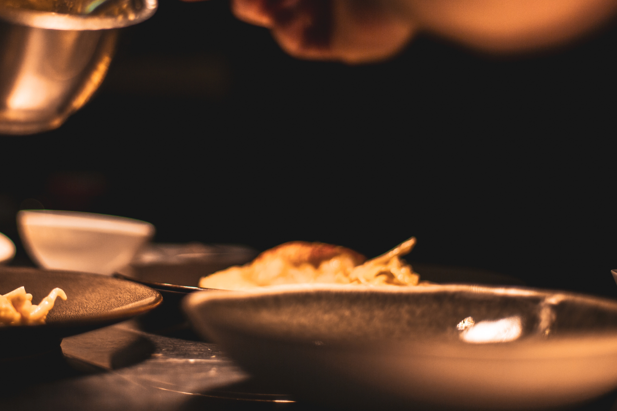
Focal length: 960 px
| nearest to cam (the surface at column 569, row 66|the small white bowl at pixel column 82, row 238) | The small white bowl at pixel column 82, row 238. |
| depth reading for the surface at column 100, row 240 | 31.9 in. |
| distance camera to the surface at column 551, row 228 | 44.4 in. |
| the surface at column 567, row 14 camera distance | 19.7 in. |
